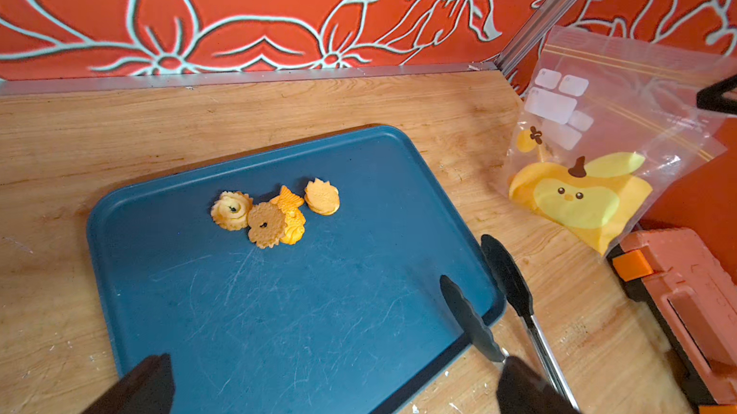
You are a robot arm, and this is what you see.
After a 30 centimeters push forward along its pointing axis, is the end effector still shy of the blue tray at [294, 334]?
No.
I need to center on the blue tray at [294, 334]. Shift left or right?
Left.
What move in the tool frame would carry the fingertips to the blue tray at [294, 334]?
Left: 3.7 centimeters, down: 15.0 centimeters, forward: 13.9 centimeters.
